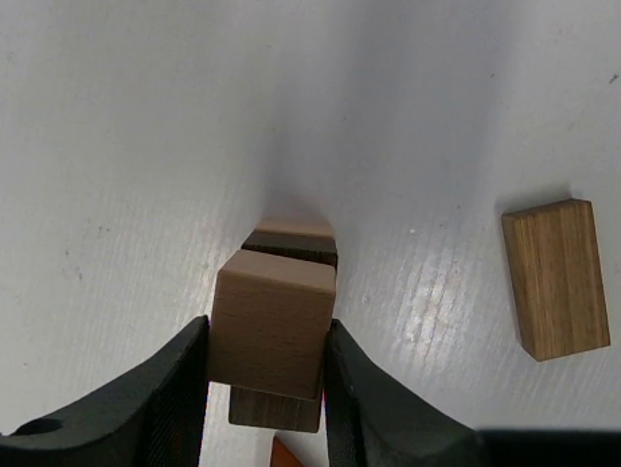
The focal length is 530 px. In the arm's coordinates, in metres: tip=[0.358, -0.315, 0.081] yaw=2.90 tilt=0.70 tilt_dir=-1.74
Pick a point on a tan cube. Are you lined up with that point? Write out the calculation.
Tan cube: pixel (272, 308)
Where the gripper would land if lowered straight down: (266, 327)
Error right in the image ≈ 0.002 m
Error up in the image ≈ 0.008 m
Image right, in the arm's axes = (cos(yaw), sin(yaw)) = (cos(2.90), sin(2.90)) = (-0.971, 0.239)
Image up, in the arm's axes = (-sin(yaw), cos(yaw)) = (-0.239, -0.971)
Move = error right * image right + error up * image up = 0.002 * (-0.971, 0.239) + 0.008 * (-0.239, -0.971) = (-0.004, -0.007) m
Target = tip + move = (0.358, -0.315) + (-0.004, -0.007) = (0.354, -0.322) m
Length of the move = sqrt((-0.004)^2 + (-0.007)^2) = 0.008 m
Lined up (within 0.02 m)? 0.008 < 0.02, so yes
